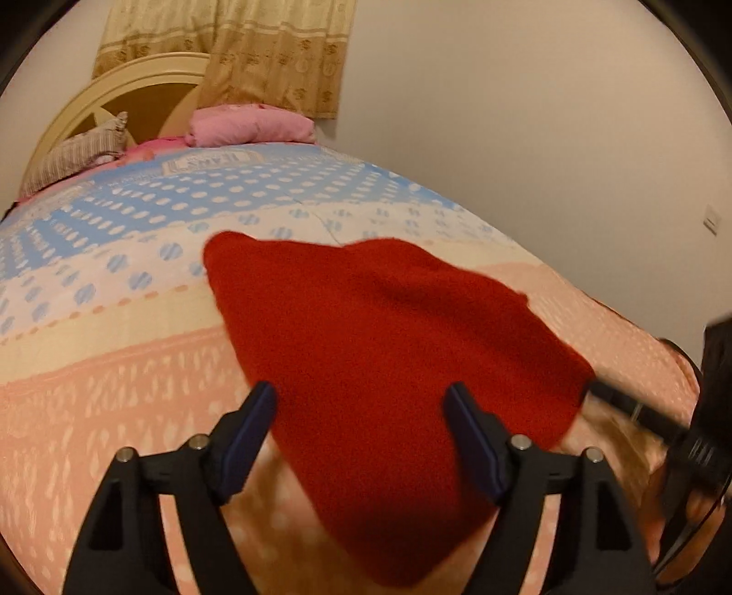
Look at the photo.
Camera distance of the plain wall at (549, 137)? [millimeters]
Looks like 865mm.
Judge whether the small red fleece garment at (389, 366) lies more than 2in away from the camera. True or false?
True
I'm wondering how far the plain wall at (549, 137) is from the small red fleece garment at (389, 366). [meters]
About 1.39m.
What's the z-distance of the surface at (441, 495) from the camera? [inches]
It's 4in away.
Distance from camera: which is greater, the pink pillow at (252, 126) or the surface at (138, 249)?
Looks like the pink pillow at (252, 126).
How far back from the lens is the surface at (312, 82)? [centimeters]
Roughly 123cm.
